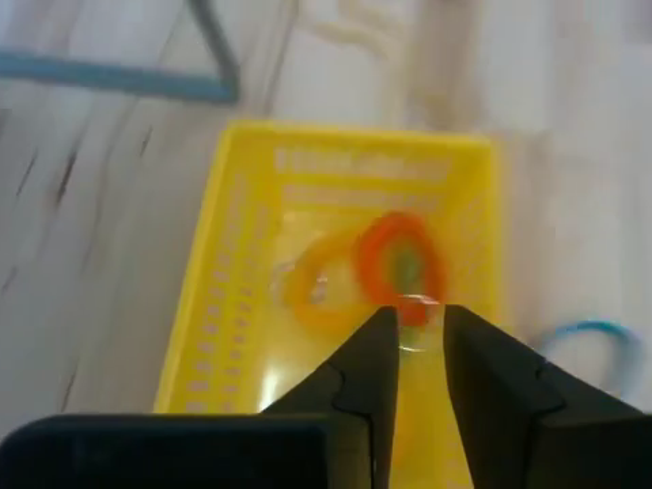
The side offset from the fingertips to the yellow bin at (253, 204) works out to 7.0 centimetres to the left.
From the hand camera's perspective, the yellow bin at (253, 204) is offset from the gripper centerline by 0.7 centimetres up.
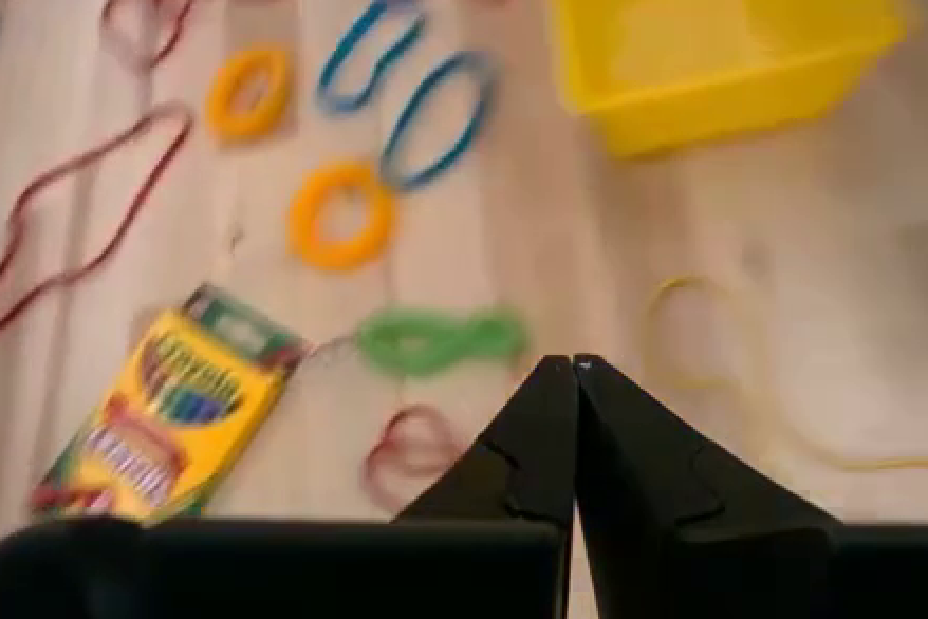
The side offset from the fingertips to the crayon box at (176, 406) works out to 14.8 centimetres to the left.
From the hand camera's perspective, the crayon box at (176, 406) is offset from the gripper centerline by 9.9 centimetres down.
